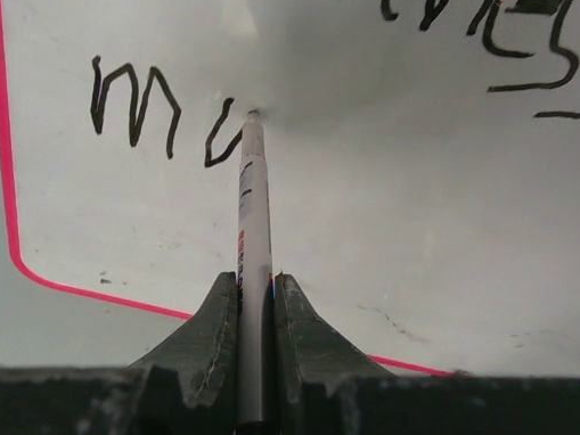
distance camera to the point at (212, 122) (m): 0.197
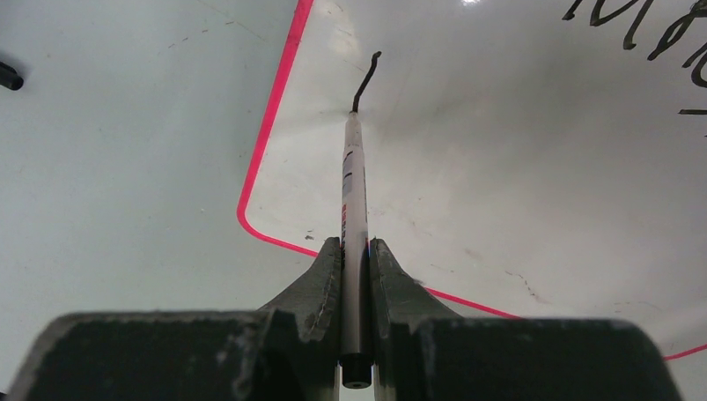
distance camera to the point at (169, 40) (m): 0.282
